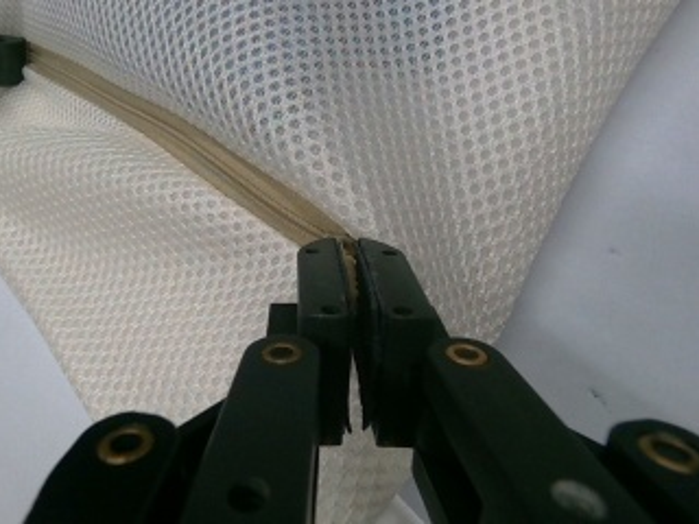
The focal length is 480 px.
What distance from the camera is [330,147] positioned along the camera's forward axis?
13.8cm

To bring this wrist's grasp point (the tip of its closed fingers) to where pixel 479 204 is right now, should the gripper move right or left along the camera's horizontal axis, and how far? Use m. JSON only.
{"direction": "right", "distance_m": 0.035}

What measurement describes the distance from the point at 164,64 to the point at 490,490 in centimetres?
16.0

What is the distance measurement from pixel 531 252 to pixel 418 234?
30 mm

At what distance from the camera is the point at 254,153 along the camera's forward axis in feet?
0.462

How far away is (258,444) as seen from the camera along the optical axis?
54 millimetres

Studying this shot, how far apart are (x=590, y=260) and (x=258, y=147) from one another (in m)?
0.100

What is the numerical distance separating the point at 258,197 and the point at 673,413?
0.122 meters

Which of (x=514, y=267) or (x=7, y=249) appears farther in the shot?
(x=7, y=249)

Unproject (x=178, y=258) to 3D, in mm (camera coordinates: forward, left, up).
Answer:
(150, 56, 1)

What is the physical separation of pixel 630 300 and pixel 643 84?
7.2 centimetres

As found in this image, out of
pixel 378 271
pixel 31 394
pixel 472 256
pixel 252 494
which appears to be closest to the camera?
pixel 252 494

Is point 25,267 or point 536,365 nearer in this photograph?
point 536,365

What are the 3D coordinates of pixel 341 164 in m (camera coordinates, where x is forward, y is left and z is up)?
(0.131, 0.002, 0.027)

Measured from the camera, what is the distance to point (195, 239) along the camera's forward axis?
148 mm

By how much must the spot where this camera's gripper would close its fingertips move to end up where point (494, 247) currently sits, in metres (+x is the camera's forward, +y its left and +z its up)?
(0.012, -0.039, 0.012)

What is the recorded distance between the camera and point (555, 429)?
59 millimetres

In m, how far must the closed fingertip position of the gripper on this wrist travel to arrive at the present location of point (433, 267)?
0.027

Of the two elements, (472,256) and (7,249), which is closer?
(472,256)

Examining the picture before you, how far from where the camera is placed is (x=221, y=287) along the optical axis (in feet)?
0.462

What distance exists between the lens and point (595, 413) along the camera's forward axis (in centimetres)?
12.5

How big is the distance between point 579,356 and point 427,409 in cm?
7.4

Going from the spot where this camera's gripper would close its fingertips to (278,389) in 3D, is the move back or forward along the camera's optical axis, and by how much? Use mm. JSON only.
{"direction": "back", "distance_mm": 49}

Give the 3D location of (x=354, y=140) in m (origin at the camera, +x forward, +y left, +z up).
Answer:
(0.139, -0.001, 0.035)

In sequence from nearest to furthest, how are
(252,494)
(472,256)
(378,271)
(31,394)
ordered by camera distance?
(252,494) < (378,271) < (472,256) < (31,394)

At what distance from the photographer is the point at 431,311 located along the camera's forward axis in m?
0.080

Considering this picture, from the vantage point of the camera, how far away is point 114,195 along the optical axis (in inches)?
6.24
